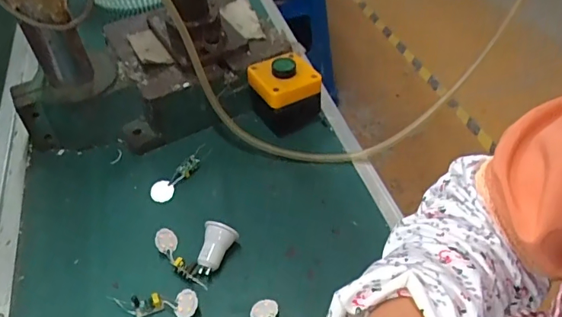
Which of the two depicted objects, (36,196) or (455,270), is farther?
(36,196)

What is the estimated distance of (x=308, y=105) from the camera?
565 millimetres

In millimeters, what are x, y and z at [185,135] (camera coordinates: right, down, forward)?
(-120, -29, 579)

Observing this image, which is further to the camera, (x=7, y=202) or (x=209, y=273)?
(x=7, y=202)

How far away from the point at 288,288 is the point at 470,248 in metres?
0.188

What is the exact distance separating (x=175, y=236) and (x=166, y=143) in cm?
14.6

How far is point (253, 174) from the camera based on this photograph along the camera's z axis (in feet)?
1.717

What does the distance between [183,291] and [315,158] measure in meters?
0.212

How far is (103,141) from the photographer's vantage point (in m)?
0.562

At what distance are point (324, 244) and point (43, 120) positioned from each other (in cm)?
36.9

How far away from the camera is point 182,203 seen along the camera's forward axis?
494 mm

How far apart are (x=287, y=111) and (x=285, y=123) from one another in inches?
0.73

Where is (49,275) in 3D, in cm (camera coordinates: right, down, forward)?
(-22.3, 11.2, 44.2)

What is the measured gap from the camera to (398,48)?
92.15 inches

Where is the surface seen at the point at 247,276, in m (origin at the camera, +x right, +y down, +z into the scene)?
(-0.031, 0.111, 0.430)

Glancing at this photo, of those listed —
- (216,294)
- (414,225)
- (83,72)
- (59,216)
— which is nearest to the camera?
(414,225)

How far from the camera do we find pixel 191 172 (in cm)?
52.5

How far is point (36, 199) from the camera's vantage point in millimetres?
511

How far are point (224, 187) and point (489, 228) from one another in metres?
0.289

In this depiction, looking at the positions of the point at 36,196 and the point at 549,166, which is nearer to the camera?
the point at 549,166

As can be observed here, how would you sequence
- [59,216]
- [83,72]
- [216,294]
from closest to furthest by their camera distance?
[216,294], [59,216], [83,72]

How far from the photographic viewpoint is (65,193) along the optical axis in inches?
20.38

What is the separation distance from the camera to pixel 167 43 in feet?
1.920
